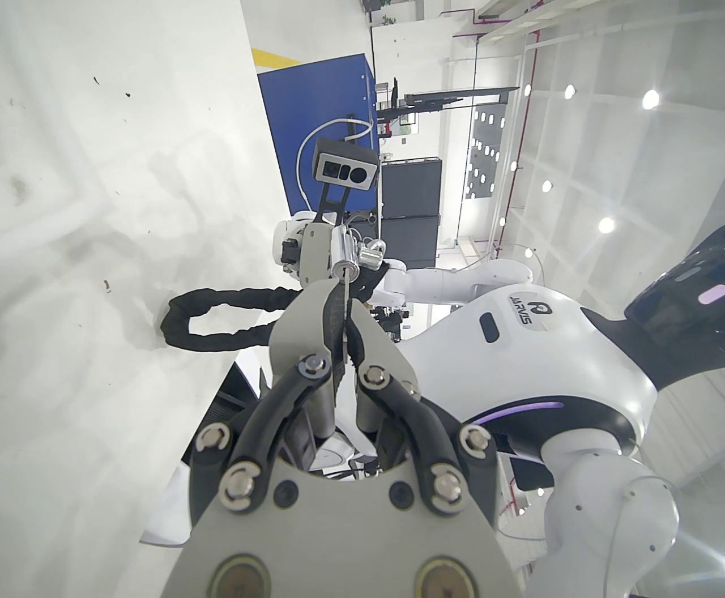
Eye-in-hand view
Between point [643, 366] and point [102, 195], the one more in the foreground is point [102, 195].
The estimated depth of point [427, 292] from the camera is 65 centimeters.
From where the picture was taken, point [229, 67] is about 44 centimeters away.
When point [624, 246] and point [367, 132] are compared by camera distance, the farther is point [624, 246].
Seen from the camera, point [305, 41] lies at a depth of 254 centimeters.
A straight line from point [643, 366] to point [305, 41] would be 356 centimeters long.
